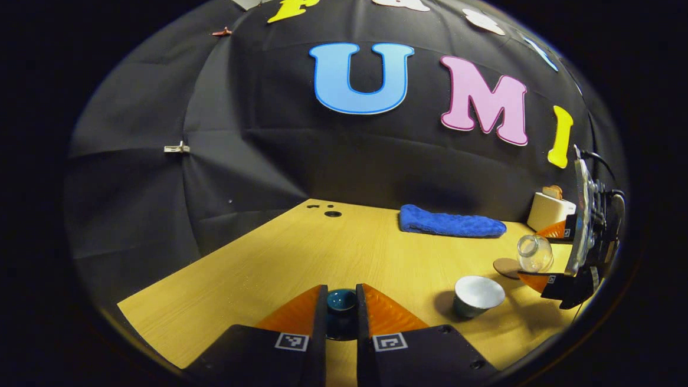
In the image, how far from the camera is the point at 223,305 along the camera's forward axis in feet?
0.526

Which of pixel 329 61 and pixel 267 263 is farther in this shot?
pixel 329 61

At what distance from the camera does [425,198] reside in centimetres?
59.2

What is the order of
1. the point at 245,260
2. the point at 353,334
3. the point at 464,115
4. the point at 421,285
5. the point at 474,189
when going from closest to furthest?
1. the point at 353,334
2. the point at 421,285
3. the point at 245,260
4. the point at 464,115
5. the point at 474,189

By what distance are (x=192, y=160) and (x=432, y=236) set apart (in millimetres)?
789

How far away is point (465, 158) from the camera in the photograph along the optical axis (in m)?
0.499

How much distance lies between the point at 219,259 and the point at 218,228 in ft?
1.265

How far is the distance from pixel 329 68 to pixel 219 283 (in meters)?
0.679

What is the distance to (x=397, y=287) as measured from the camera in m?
0.246

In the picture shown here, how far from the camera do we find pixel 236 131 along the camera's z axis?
1.912 feet

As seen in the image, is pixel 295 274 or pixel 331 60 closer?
pixel 295 274

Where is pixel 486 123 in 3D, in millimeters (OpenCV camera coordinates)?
(449, -256, 423)

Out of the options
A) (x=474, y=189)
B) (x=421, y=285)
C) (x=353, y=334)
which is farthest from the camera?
(x=474, y=189)

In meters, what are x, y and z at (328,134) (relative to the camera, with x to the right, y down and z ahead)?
(-0.049, -0.219, 0.579)

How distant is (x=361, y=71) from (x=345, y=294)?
2.048 ft

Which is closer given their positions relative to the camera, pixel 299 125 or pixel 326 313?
pixel 326 313

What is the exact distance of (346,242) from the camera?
1.325 feet

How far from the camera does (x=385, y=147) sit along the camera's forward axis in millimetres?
558

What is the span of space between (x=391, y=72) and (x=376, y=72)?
0.157 feet

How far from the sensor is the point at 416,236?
45.2cm

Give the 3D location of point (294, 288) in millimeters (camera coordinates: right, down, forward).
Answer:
(-69, 153, 228)

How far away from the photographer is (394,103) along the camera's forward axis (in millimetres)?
490

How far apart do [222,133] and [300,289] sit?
0.637 meters
